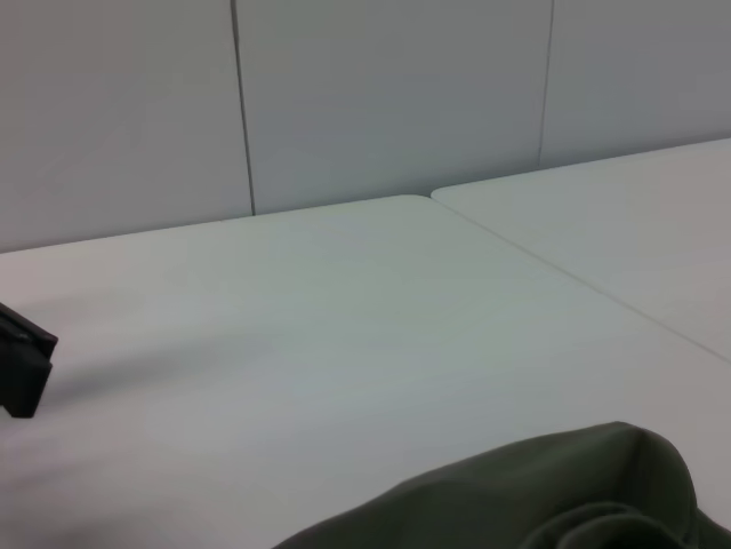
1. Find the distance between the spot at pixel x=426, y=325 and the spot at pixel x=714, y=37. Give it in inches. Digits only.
27.9
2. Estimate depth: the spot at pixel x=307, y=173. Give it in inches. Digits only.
30.9
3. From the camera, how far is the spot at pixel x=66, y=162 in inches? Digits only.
26.7
